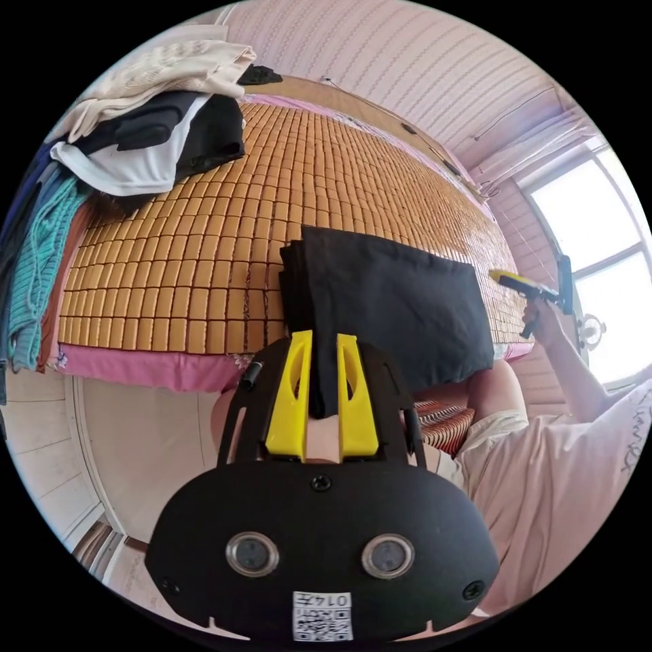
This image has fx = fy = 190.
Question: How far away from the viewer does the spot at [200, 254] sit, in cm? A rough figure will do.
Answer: Approximately 24cm.

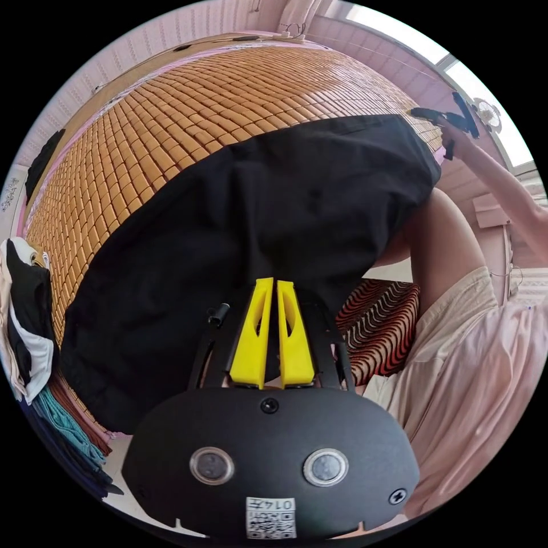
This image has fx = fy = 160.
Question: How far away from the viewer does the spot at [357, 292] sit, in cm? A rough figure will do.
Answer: Approximately 42cm.

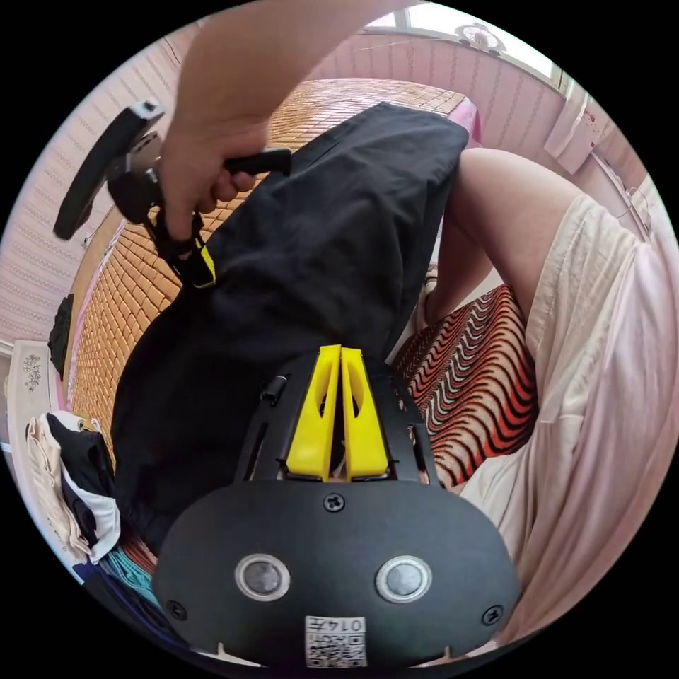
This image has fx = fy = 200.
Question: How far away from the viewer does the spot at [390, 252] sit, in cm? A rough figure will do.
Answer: Approximately 20cm.

